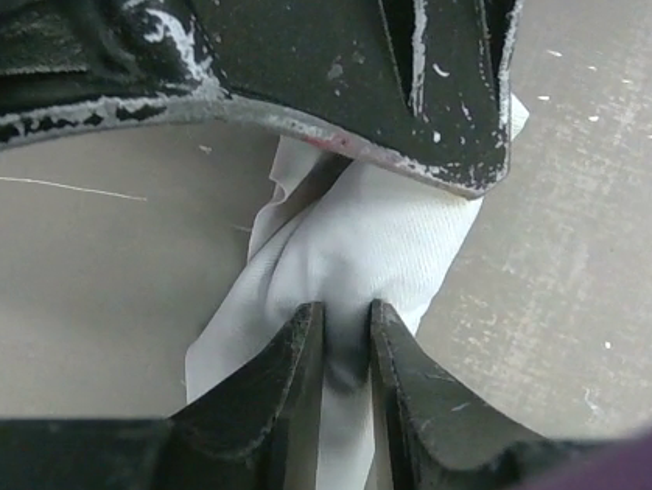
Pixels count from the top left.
How far away from the viewer does the surface at (193, 3) sit? Roughly is fine.
Answer:
Maybe 7 centimeters.
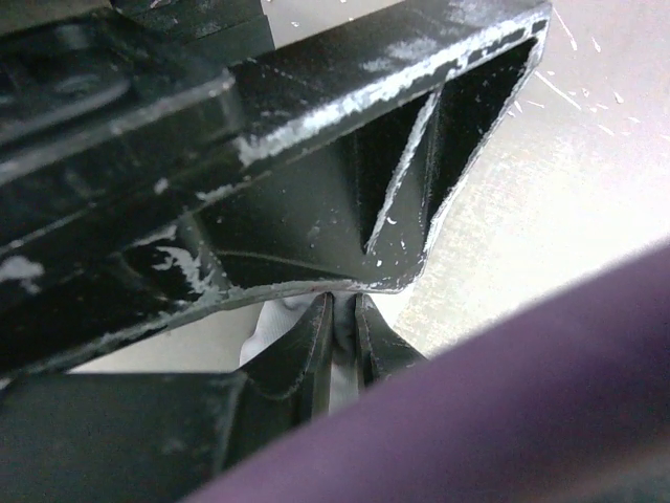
How far away from the viewer does the surface at (349, 146) sit? Roughly is fine.
Answer:
Maybe 7 centimeters.
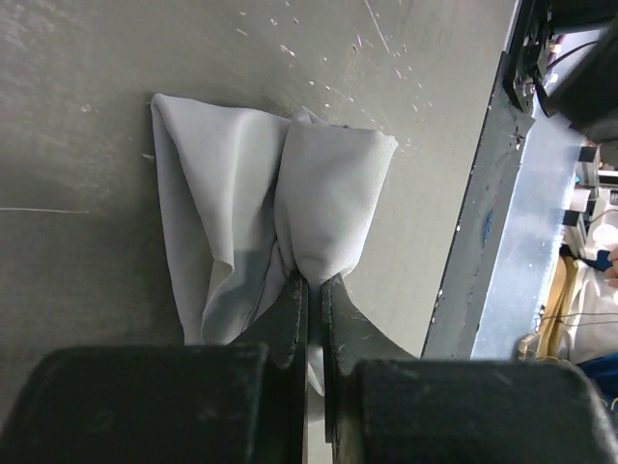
How far away from the viewer does the surface at (351, 56) sit? Roughly is fine.
Answer:
Maybe 16 centimeters.
